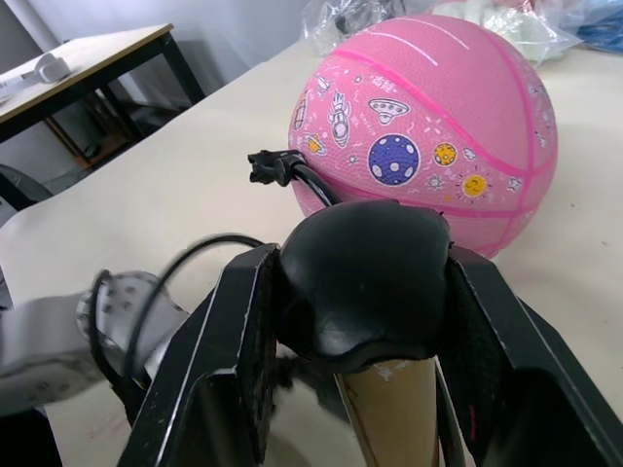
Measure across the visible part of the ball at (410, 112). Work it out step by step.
Actual span ≈ 16.2 cm
Edge pixels: (313, 74), (554, 169)
Apparent span = sqrt((554 - 313)^2 + (169 - 74)^2) = 259 px
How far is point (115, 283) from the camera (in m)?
0.239
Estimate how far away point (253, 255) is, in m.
0.084
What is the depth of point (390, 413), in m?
0.095
